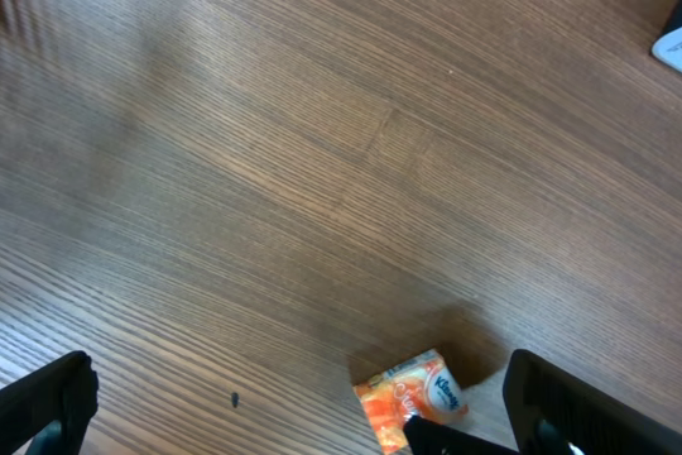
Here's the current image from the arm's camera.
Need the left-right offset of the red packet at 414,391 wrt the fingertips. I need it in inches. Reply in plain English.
The sideways correction needed to align the end effector with the red packet at 414,391 is 3.4 inches right.
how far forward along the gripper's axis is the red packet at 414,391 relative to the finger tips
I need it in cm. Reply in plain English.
The gripper's remaining advance to be level with the red packet at 414,391 is 15.1 centimetres.
